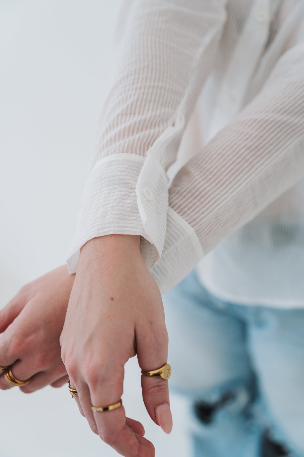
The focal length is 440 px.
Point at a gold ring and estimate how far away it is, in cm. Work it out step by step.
Pixel: (107, 407)
Endpoints: (92, 410), (122, 403)
Size in pixels = √((122 - 92)² + (410 - 403)²) = 31 px
Actual size ≈ 2.0 cm
Distance = focal length · actual size / size in pixels = 440 · 2.0 / 31 = 28.4 cm
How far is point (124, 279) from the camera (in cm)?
30.8
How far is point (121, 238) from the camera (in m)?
0.323
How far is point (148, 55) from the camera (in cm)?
41.3
